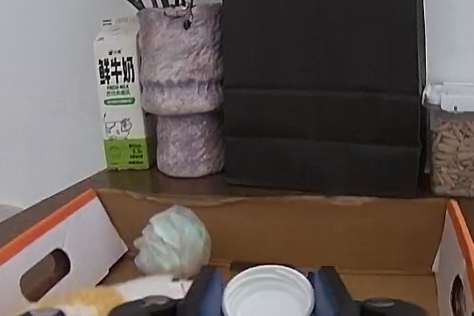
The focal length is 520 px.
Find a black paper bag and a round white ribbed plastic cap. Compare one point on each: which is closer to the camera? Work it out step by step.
Black paper bag: at (322, 11), depth ≈ 59.8 cm
Round white ribbed plastic cap: at (268, 302), depth ≈ 11.5 cm
Comparison: 11.5 < 59.8
Closer to the camera: round white ribbed plastic cap
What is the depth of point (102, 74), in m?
0.75
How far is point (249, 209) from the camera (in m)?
0.45
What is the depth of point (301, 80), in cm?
62.8
